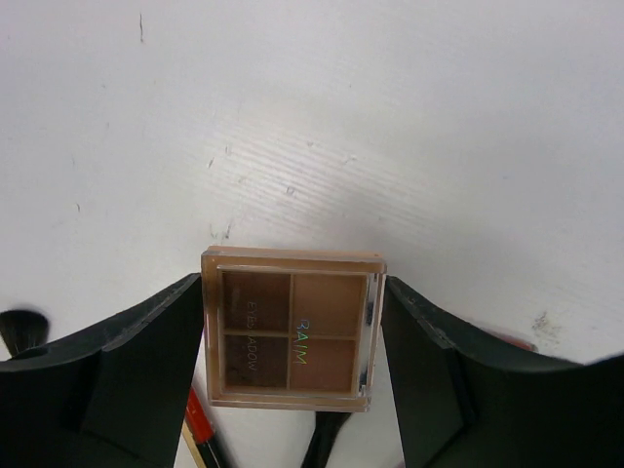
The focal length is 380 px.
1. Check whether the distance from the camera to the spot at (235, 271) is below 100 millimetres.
No.
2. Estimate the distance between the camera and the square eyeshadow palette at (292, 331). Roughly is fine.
About 143 millimetres.
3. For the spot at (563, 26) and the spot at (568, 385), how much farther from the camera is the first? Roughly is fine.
About 160 millimetres.
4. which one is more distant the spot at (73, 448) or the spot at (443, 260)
The spot at (443, 260).
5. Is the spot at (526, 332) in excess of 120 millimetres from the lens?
Yes.
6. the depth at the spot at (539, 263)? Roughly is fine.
About 213 millimetres.
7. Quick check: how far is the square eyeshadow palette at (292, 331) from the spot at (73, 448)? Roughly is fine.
About 83 millimetres.
